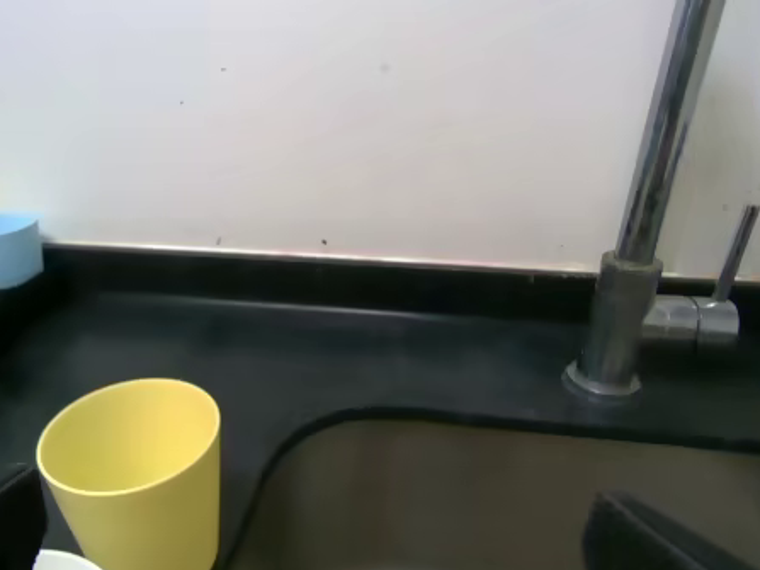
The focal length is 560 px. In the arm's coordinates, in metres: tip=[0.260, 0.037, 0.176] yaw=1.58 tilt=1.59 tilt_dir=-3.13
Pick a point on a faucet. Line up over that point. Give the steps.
Faucet: at (628, 307)
Going straight down, the gripper lands: below the image
Error right in the image ≈ 0.189 m
Error up in the image ≈ 0.241 m
Image right, in the arm's axes = (cos(yaw), sin(yaw)) = (cos(1.58), sin(1.58)) = (-0.009, 1.000)
Image up, in the arm's axes = (-sin(yaw), cos(yaw)) = (-1.000, -0.009)
Move = error right · image right + error up · image up = 0.189 · (-0.009, 1.000) + 0.241 · (-1.000, -0.009) = (-0.243, 0.187) m
Target = tip + move = (0.260, 0.037) + (-0.243, 0.187) = (0.017, 0.224) m
Distance to move = √((-0.243)² + 0.187²) = 0.307 m
Lined up before the move (within 0.02 m)? 0.307 ≥ 0.02, so no
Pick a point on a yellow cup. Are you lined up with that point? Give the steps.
Yellow cup: at (130, 460)
Going straight down, the gripper lands: below the image
Error right in the image ≈ -0.099 m
Error up in the image ≈ 0.134 m
Image right, in the arm's axes = (cos(yaw), sin(yaw)) = (cos(1.58), sin(1.58)) = (-0.009, 1.000)
Image up, in the arm's axes = (-sin(yaw), cos(yaw)) = (-1.000, -0.009)
Move = error right · image right + error up · image up = -0.099 · (-0.009, 1.000) + 0.134 · (-1.000, -0.009) = (-0.133, -0.100) m
Target = tip + move = (0.260, 0.037) + (-0.133, -0.100) = (0.127, -0.063) m
Distance to move = √((-0.133)² + (-0.100)²) = 0.166 m
Lined up (within 0.02 m)? 0.166 ≥ 0.02, so no
